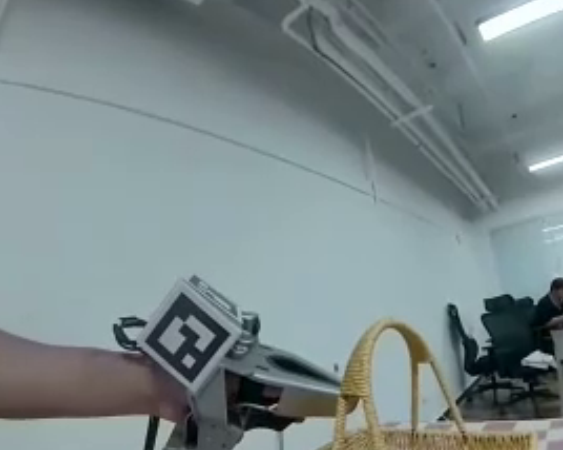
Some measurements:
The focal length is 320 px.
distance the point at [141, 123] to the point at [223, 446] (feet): 4.7
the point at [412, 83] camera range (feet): 10.6
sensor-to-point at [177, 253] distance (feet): 4.2
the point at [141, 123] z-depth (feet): 4.6
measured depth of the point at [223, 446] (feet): 0.8
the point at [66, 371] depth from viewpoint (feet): 0.7
